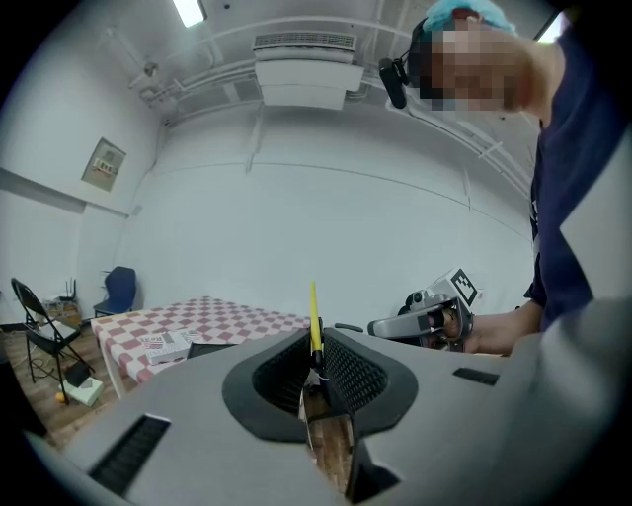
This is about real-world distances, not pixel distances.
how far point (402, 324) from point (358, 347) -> about 14 centimeters
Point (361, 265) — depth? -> about 123 centimeters
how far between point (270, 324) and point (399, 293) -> about 110 centimeters
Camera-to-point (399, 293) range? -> about 120 centimeters
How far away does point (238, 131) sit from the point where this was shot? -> about 139 centimeters
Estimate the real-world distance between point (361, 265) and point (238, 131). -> about 207 centimeters
